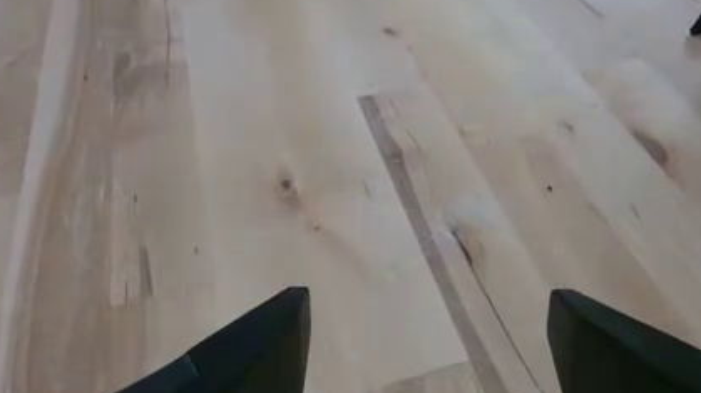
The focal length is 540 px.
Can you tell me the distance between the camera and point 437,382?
19.7 centimetres

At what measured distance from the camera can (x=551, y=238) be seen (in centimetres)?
23.7

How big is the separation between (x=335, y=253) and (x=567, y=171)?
123 mm

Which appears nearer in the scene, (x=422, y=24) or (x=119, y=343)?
(x=119, y=343)

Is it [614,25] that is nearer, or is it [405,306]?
[405,306]

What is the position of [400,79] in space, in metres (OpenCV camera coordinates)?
(0.030, -0.069, 0.319)

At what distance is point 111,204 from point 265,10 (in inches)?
7.09

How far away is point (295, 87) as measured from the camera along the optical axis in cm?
31.8

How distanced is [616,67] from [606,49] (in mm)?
19

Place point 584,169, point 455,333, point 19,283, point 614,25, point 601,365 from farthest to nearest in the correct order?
1. point 614,25
2. point 584,169
3. point 19,283
4. point 455,333
5. point 601,365

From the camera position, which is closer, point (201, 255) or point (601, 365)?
point (601, 365)

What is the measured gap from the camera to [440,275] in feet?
0.748

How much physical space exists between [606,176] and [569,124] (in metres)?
0.039

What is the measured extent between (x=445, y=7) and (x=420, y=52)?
5.5cm

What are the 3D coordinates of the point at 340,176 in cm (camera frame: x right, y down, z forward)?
(-0.5, -1.0, 26.9)

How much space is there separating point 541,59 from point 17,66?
32.3cm

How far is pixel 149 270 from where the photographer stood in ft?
0.784

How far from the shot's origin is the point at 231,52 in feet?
1.132

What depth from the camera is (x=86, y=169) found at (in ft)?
0.928

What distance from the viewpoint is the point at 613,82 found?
0.306 meters

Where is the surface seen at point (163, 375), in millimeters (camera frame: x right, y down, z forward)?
(-23, 22, 68)

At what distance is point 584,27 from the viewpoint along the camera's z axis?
344 mm

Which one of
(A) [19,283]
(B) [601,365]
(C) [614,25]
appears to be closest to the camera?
(B) [601,365]
